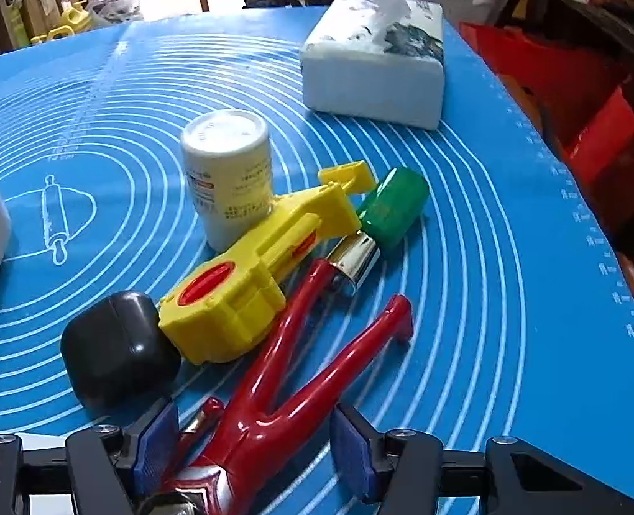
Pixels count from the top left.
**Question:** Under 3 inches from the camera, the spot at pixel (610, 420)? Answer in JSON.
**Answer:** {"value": false}

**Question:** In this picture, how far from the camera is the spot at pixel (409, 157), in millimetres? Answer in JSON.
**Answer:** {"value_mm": 268}

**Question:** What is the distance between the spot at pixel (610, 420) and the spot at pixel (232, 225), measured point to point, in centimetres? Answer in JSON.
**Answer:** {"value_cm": 18.2}

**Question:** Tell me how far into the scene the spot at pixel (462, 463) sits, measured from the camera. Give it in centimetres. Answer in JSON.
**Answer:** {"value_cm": 8.6}

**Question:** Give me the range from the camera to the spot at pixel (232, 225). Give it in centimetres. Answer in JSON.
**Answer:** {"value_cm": 19.3}

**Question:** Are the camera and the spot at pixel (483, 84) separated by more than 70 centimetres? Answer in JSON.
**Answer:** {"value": false}

